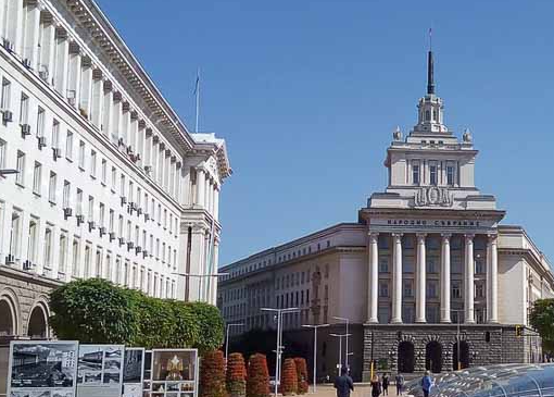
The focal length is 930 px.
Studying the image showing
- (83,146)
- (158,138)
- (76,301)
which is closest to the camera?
(76,301)

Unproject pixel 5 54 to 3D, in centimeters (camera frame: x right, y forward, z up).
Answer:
(-1211, 4331, 642)

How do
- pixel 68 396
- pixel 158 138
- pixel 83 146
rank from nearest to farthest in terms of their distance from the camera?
pixel 68 396, pixel 83 146, pixel 158 138

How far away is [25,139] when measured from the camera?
46158 mm

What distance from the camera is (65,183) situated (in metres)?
52.8

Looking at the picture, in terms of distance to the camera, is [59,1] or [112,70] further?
[112,70]

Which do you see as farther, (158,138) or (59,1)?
(158,138)

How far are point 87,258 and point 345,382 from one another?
80.9 ft

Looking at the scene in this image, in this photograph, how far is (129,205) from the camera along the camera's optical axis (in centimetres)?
6743

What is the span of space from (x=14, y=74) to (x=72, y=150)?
9.65 metres

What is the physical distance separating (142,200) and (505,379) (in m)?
32.0

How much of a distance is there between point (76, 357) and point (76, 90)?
36.5 metres

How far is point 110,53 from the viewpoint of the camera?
61.6 m

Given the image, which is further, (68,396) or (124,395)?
(124,395)

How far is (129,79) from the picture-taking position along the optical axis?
221 feet

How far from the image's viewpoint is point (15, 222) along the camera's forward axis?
4527cm

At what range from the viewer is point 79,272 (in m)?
55.1

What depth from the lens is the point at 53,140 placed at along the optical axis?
166 feet

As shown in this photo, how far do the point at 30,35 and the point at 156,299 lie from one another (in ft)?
57.8

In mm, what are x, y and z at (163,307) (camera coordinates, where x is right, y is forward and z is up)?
(-6700, 56055, -6458)

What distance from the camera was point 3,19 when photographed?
43.9 metres

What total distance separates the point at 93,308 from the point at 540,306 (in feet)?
61.5

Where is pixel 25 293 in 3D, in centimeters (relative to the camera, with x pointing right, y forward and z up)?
(-1197, 4572, -453)
